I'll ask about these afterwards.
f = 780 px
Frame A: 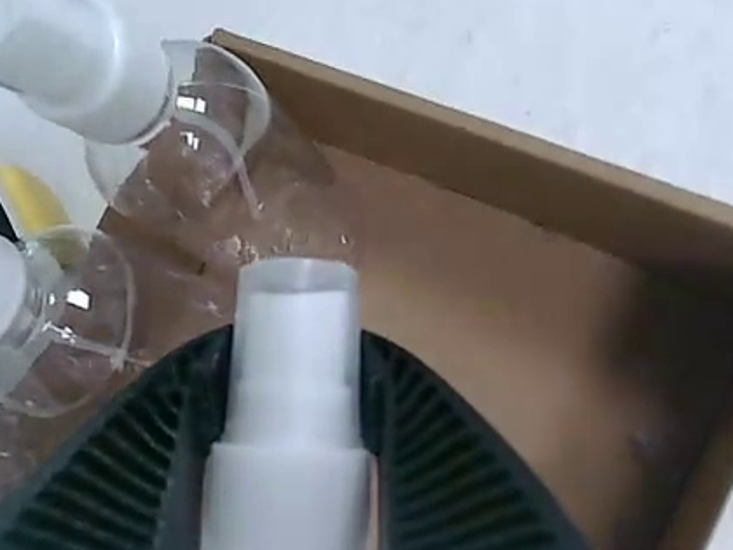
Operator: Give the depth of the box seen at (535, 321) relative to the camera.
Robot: 22.9 cm
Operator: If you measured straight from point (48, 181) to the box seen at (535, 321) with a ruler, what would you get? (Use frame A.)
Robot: 18.5 cm
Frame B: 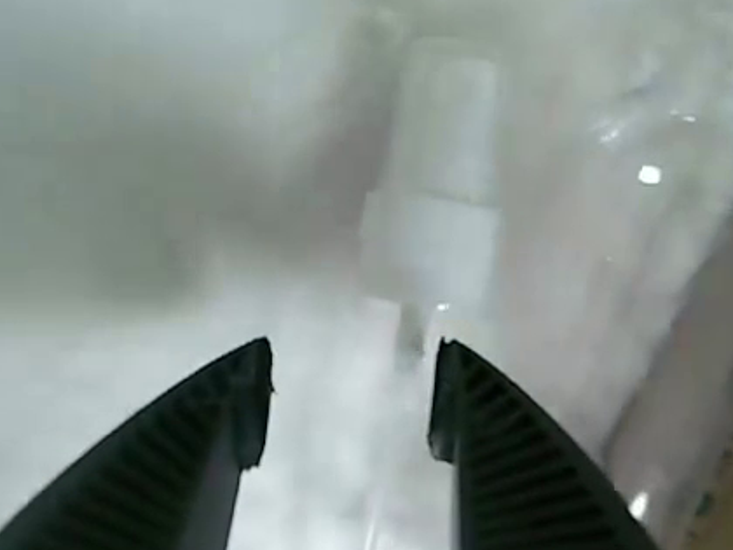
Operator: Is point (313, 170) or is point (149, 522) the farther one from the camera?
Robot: point (313, 170)
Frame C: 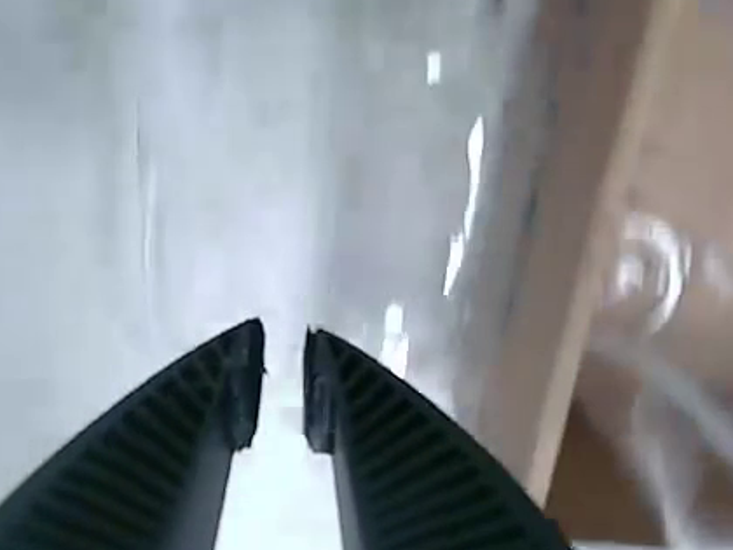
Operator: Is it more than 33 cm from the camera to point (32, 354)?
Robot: nope
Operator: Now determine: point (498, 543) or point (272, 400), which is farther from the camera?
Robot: point (272, 400)
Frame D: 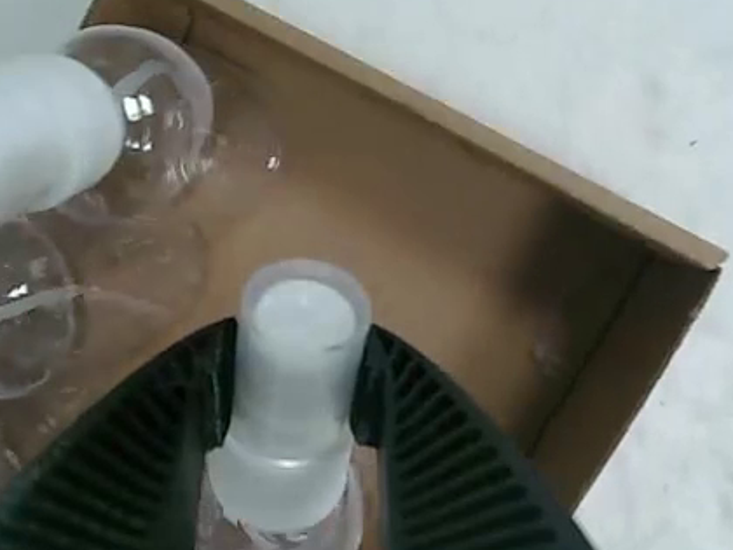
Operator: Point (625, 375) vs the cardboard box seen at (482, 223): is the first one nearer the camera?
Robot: yep
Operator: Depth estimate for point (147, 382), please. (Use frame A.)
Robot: 11.8 cm
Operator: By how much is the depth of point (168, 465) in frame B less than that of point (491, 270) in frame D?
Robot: 13.4 cm
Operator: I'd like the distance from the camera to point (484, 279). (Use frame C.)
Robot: 19.2 cm
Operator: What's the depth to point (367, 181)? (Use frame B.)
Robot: 14.5 cm
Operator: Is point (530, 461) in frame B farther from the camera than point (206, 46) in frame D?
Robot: nope
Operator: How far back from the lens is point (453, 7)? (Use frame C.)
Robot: 16.9 cm
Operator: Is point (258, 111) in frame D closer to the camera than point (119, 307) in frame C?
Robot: nope
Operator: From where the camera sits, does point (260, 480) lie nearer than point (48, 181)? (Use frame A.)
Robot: yep
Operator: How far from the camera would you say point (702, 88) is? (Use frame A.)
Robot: 23.5 cm
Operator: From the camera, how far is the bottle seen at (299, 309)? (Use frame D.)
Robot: 13.2 cm
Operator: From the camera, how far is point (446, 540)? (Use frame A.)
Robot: 9.2 cm
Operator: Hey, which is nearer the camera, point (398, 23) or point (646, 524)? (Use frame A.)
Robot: point (646, 524)
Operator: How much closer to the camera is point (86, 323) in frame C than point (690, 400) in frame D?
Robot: 4.3 cm
